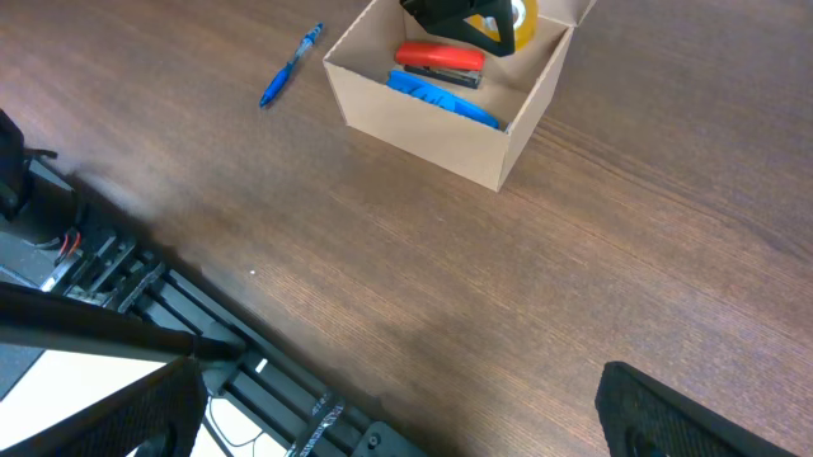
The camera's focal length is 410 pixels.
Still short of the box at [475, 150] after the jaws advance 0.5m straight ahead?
nope
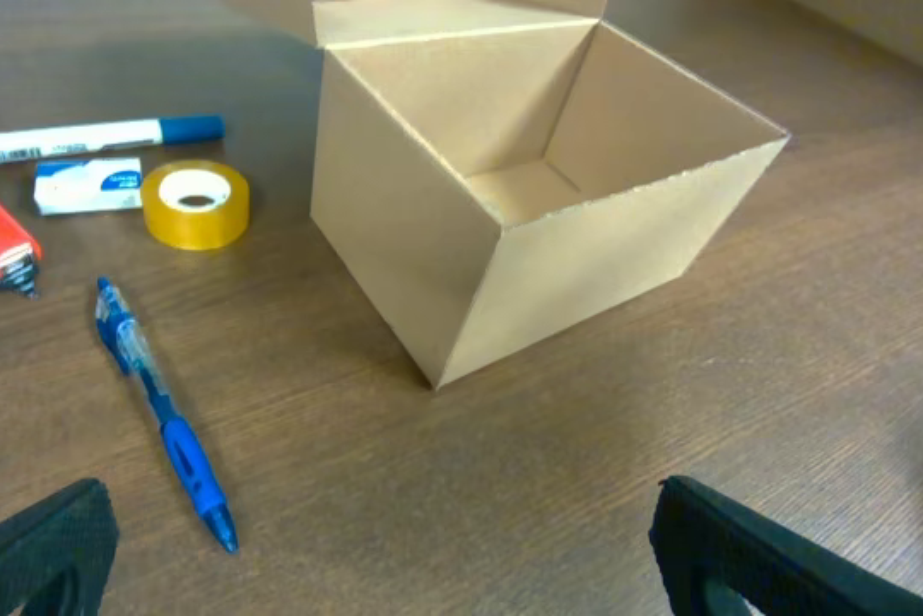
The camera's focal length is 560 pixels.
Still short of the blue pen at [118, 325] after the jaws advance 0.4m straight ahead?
nope
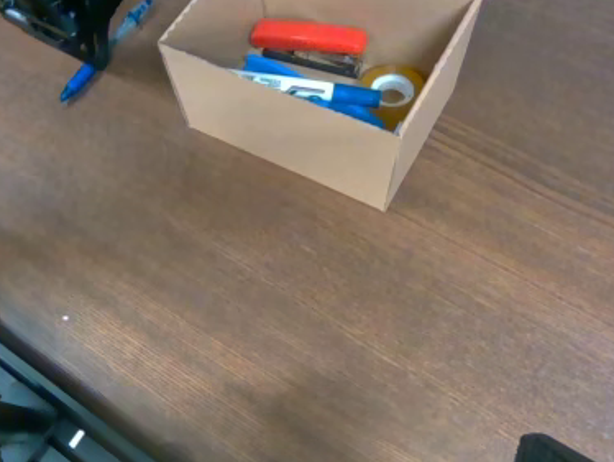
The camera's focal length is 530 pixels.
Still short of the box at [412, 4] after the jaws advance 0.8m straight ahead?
nope
